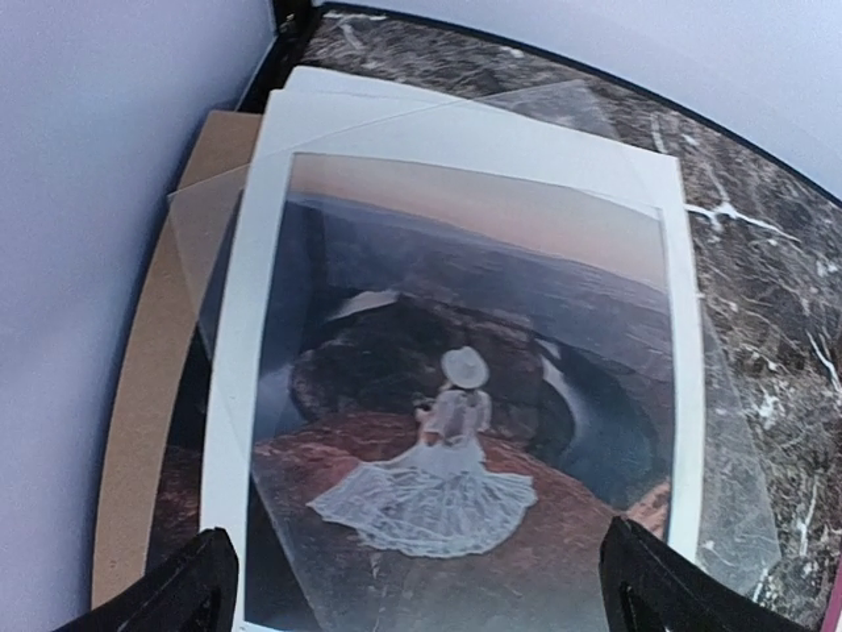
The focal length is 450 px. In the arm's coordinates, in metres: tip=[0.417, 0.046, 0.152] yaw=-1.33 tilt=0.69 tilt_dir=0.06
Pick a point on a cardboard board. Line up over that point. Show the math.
Cardboard board: pixel (165, 316)
Where the gripper would land: (381, 489)
Error right in the picture ≈ -0.123 m
Error up in the picture ≈ 0.090 m
Picture right, in the arm's axes = (cos(yaw), sin(yaw)) = (cos(-1.33), sin(-1.33)) = (0.238, -0.971)
Picture up, in the arm's axes = (-sin(yaw), cos(yaw)) = (0.971, 0.238)
Move = error right × picture right + error up × picture up = -0.123 × (0.238, -0.971) + 0.090 × (0.971, 0.238) = (0.058, 0.141) m
Goal = tip + move = (0.417, 0.046) + (0.058, 0.141) = (0.475, 0.187) m
Distance to move = √(0.058² + 0.141²) = 0.152 m
Lined up before moving (within 0.02 m)? 0.152 ≥ 0.02, so no
